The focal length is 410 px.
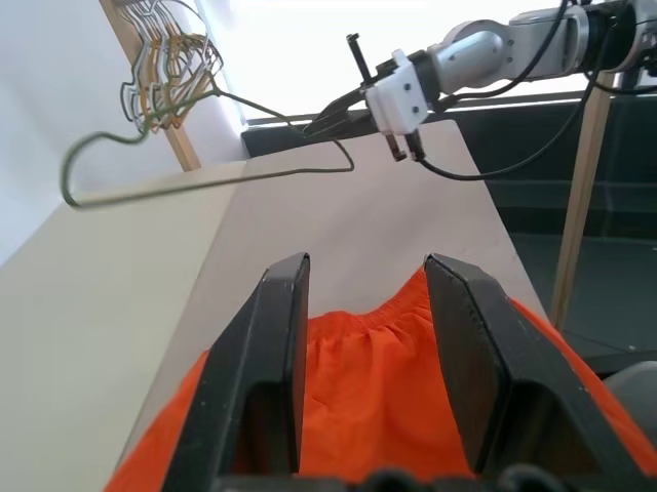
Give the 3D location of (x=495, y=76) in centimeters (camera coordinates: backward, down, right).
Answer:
(-37.5, -15.5, 15.2)

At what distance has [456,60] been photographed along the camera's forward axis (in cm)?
35.5

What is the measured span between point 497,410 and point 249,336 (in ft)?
0.14

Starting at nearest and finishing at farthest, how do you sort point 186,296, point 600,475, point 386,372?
point 600,475, point 386,372, point 186,296

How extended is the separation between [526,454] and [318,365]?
0.28 meters

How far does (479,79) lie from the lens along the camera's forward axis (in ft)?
1.22

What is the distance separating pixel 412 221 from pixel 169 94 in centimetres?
56.5

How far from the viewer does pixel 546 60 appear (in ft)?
1.22

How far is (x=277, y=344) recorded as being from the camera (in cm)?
6.7

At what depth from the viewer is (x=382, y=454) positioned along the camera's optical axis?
271mm

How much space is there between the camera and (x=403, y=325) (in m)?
0.34

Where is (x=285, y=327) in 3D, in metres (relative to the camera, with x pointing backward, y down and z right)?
(-0.069, 0.014, -0.007)

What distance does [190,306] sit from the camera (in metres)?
0.51

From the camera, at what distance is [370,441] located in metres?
0.28

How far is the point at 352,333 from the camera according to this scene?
355mm

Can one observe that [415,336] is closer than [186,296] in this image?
Yes

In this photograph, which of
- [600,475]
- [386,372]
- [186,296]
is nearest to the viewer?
[600,475]

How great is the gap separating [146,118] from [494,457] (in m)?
0.80

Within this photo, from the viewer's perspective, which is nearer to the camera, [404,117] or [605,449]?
[605,449]

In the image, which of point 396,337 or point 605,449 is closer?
point 605,449

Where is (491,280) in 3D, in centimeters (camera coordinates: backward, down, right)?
(-8.2, 0.7, 3.2)

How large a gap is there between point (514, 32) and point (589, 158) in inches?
15.98

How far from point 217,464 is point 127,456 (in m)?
0.37
